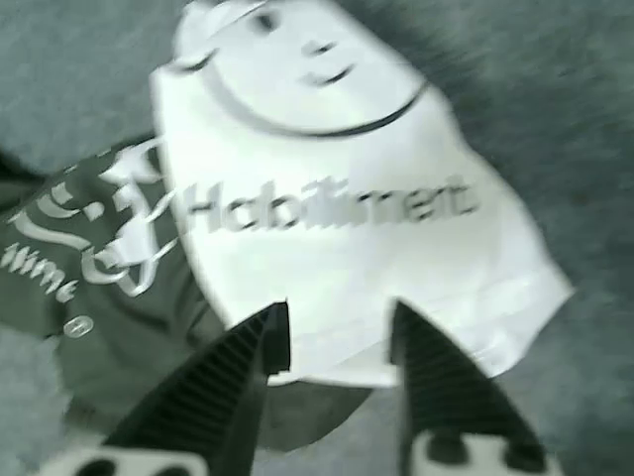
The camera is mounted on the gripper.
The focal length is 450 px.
Query: Which one's nearer, the dark green shirt seen at (90,298) or the folded white shirt seen at (337,208)?
Result: the folded white shirt
Query: If I'm looking through this camera, how far away is pixel (73,271), in metres?
Result: 0.278 m
Query: Which sits in front relative to the camera, pixel (25,57) or pixel (280,178)?
Result: pixel (280,178)
Query: I wonder if pixel (606,424) is further away from the camera than pixel (184,386). True or false?
Result: true
Query: Along the viewing direction, how far away is pixel (29,339), in metres?
Result: 0.321 m
